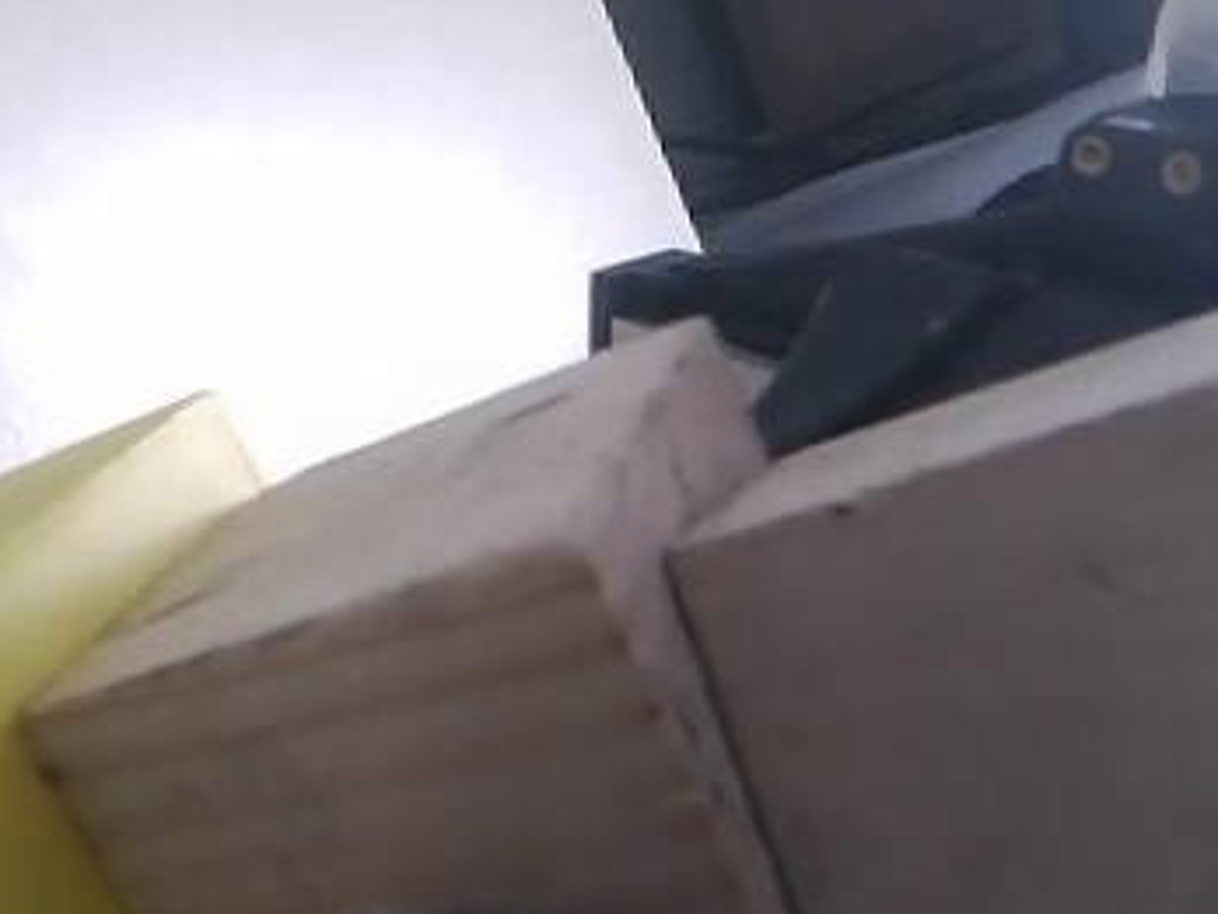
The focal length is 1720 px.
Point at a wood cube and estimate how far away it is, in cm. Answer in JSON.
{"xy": [418, 695], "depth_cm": 11.3}
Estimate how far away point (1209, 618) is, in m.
0.107
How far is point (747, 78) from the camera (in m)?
3.566
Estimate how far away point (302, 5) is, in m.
0.556
